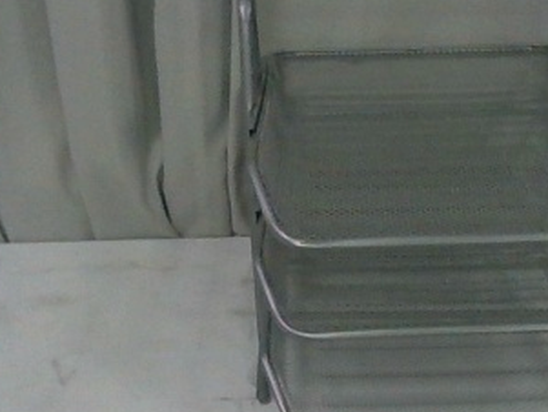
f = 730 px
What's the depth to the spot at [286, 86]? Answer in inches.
27.6 in
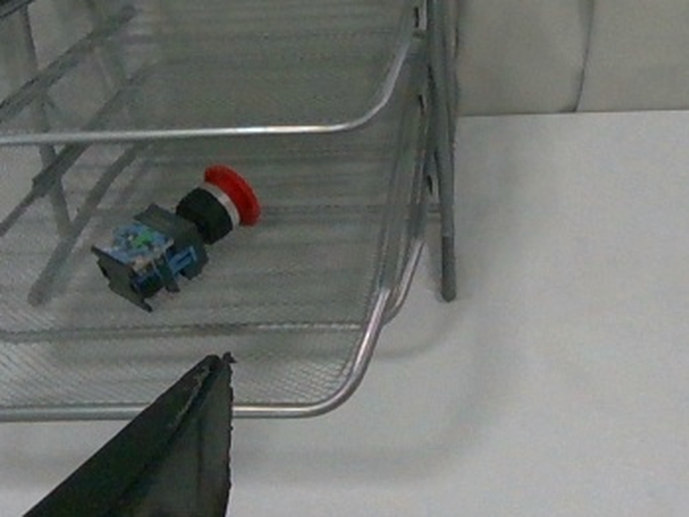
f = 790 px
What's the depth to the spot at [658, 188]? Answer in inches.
24.1 in
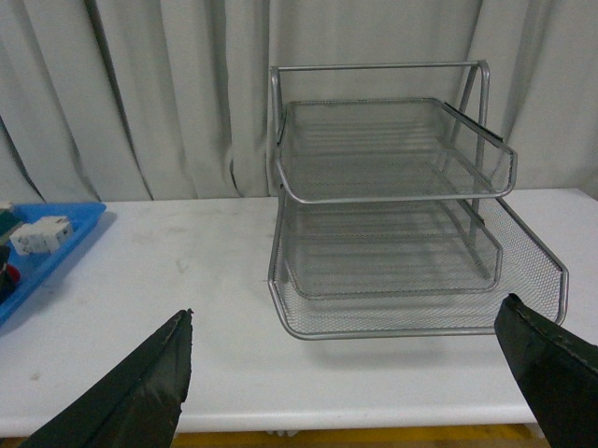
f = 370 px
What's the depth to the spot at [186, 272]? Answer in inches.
21.8 in
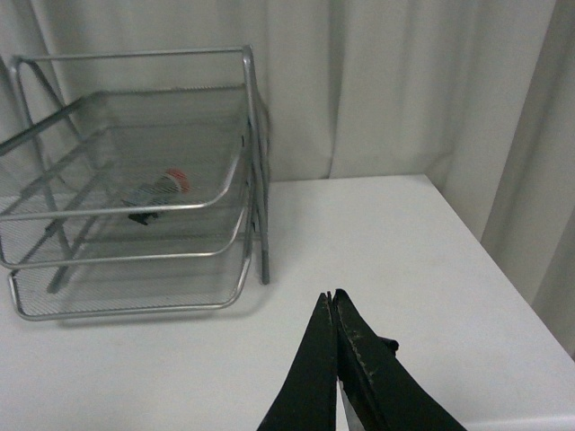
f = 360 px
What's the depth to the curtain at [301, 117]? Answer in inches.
24.3 in
